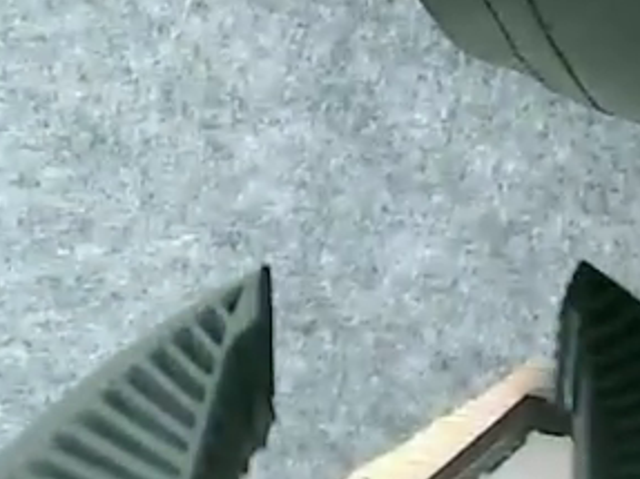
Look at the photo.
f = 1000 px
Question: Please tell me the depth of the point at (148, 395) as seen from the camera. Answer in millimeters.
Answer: Somewhere near 104 millimeters.

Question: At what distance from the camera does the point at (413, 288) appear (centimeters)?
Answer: Close to 21.5 centimeters.

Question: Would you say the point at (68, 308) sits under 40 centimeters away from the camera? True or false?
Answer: true

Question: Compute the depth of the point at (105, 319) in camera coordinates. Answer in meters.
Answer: 0.219 meters or so.

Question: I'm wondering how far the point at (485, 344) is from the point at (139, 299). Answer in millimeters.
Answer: Around 75 millimeters.

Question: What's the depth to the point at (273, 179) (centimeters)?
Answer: Close to 20.3 centimeters.

